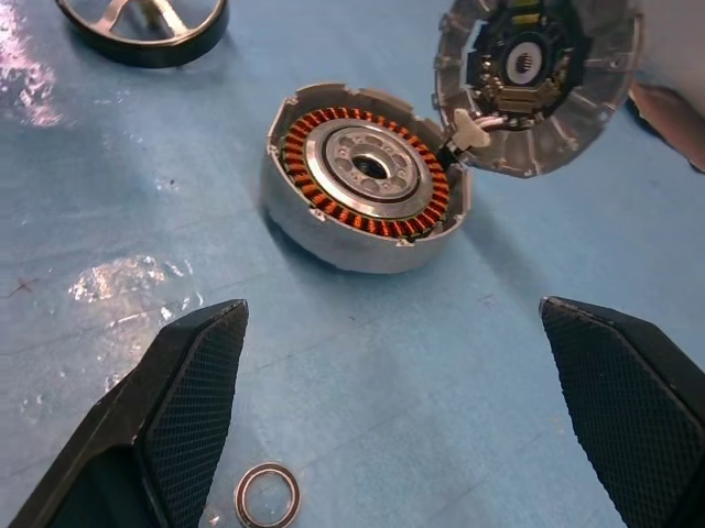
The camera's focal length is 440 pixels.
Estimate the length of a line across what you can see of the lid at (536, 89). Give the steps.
True size ≈ 8.6 cm
Opposite edges: (436, 89), (628, 89)
Size in the image = 628 - 436 = 192 px
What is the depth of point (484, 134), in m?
0.198
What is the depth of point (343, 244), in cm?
17.8
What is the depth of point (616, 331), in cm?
7.7
